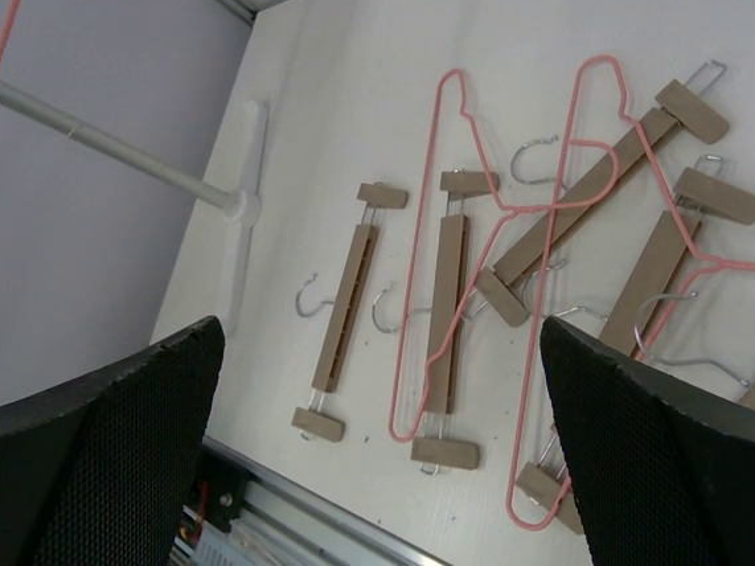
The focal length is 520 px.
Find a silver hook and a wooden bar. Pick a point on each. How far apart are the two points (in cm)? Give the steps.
Silver hook: pixel (690, 295), depth: about 35.4 cm
Wooden bar: pixel (332, 357), depth: about 55.2 cm
Difference in the image plane: about 28.2 cm
Depth difference = 55.2 - 35.4 = 19.8 cm
Distance = sqrt(difference in the image plane^2 + depth difference^2) = sqrt(28.2^2 + 19.8^2) = 34.5 cm
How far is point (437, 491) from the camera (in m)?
0.447
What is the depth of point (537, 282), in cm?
44.6
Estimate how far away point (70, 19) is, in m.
0.781
